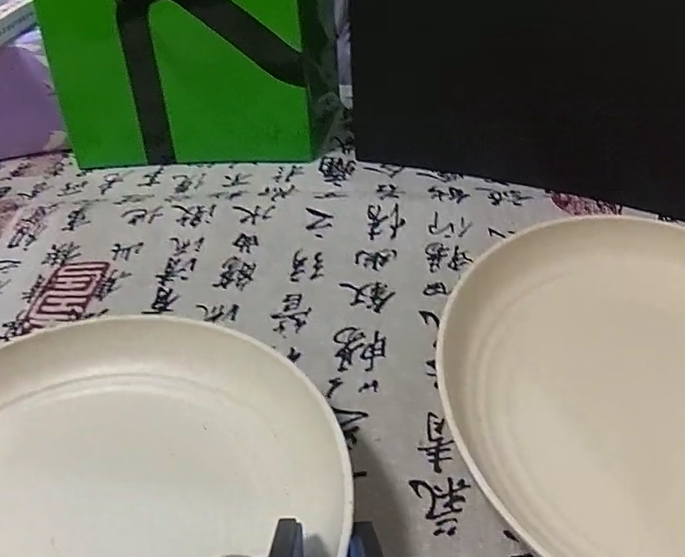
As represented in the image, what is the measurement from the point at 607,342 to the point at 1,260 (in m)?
0.335

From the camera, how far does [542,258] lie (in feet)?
0.876

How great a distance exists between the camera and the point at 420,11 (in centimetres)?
30.9

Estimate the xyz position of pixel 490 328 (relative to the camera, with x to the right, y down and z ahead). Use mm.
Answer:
(61, 19, 247)

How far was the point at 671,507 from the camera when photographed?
0.615ft

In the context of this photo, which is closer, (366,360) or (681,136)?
(366,360)

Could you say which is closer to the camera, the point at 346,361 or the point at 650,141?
the point at 346,361

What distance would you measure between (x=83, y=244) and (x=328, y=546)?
257 millimetres

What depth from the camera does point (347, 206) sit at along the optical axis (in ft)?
1.106

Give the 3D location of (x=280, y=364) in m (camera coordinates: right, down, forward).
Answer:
(-0.020, 0.027, 0.193)

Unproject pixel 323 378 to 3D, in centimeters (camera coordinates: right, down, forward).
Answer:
(-0.8, 4.0, 24.5)

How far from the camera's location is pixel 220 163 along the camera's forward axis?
396 mm

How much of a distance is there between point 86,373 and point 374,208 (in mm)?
178

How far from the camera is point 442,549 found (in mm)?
184

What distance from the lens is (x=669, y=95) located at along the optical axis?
285 millimetres

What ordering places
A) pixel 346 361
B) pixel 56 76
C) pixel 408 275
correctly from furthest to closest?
pixel 56 76, pixel 408 275, pixel 346 361

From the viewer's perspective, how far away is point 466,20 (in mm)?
303

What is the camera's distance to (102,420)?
0.666 feet

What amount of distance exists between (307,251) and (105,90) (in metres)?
0.189

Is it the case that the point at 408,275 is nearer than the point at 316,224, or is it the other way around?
the point at 408,275

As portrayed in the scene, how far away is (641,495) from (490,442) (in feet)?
0.202

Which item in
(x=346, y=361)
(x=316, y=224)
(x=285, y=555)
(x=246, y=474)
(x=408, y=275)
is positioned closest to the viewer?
(x=285, y=555)

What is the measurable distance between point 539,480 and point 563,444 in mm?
20
